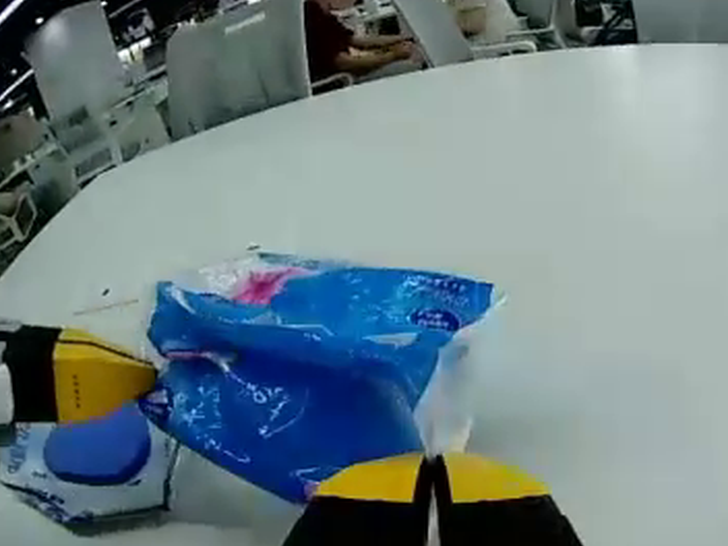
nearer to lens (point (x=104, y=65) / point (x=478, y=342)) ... point (x=478, y=342)
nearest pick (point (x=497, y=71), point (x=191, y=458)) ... point (x=191, y=458)
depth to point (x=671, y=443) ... 6.2 in
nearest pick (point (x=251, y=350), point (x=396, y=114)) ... point (x=251, y=350)
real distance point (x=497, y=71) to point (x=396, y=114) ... 9.6 in
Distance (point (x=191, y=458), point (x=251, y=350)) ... 5.6 in
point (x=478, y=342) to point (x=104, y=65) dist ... 218.4 in
